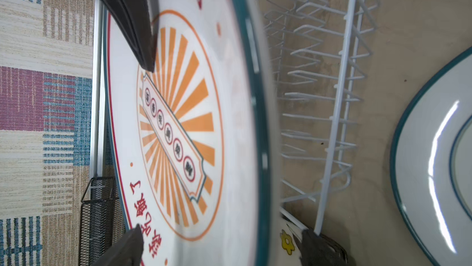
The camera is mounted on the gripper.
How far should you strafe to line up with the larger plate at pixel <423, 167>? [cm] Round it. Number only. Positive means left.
-18
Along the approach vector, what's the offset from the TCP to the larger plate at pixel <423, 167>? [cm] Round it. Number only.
7
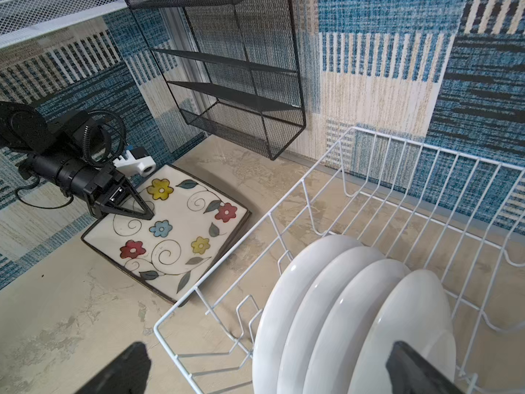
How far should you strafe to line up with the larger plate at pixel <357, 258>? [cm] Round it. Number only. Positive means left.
-8
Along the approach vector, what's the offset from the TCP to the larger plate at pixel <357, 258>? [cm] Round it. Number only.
12
